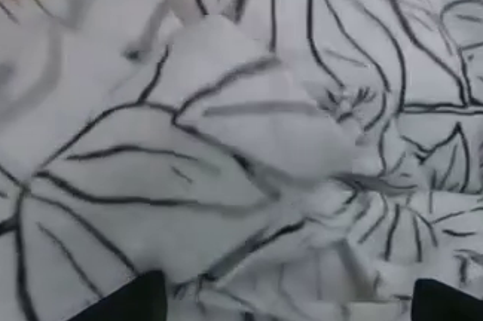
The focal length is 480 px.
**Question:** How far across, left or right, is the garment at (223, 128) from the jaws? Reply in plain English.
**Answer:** The sideways correction needed to align the end effector with the garment at (223, 128) is 15 millimeters to the left.

